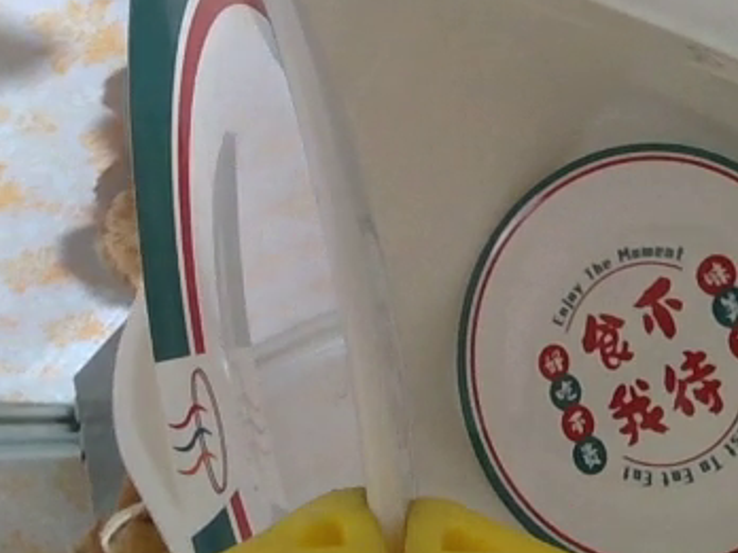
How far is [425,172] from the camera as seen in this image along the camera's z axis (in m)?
0.356

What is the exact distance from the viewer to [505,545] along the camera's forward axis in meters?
0.080

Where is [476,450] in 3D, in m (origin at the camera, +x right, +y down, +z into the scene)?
(0.050, 0.081, 0.392)

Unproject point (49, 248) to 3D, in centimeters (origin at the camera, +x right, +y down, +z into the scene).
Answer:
(-22.6, -2.0, 59.8)

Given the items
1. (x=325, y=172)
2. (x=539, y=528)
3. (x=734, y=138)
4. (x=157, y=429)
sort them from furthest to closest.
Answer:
(x=539, y=528)
(x=734, y=138)
(x=157, y=429)
(x=325, y=172)

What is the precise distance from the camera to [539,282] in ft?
1.273

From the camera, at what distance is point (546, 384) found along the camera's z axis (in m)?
0.382

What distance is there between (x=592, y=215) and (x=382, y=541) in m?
0.309

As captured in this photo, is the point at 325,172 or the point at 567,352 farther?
the point at 567,352

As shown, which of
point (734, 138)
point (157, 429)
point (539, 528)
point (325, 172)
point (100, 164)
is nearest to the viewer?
point (325, 172)

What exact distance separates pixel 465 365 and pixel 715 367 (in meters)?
0.120

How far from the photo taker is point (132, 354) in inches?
12.77

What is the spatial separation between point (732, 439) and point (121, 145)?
394 millimetres

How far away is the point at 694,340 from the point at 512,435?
0.318ft

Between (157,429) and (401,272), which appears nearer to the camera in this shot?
(157,429)

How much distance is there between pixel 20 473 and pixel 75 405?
2.92 inches

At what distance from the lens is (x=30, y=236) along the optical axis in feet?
1.903

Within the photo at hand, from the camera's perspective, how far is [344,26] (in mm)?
300

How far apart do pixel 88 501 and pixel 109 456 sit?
115mm

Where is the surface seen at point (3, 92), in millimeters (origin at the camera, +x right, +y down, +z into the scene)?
(-205, -104, 467)

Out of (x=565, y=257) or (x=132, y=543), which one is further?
(x=132, y=543)

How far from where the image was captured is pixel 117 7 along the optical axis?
44.2 centimetres

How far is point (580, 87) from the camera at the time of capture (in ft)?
1.177
